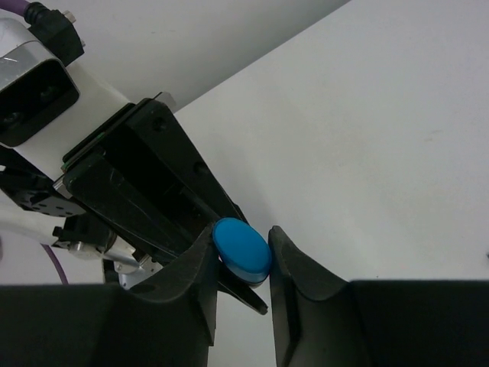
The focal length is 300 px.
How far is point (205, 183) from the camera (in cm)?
16.6
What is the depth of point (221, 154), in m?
0.570
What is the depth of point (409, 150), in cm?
43.3
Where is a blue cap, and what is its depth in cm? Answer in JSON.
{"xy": [242, 248], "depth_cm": 11.8}
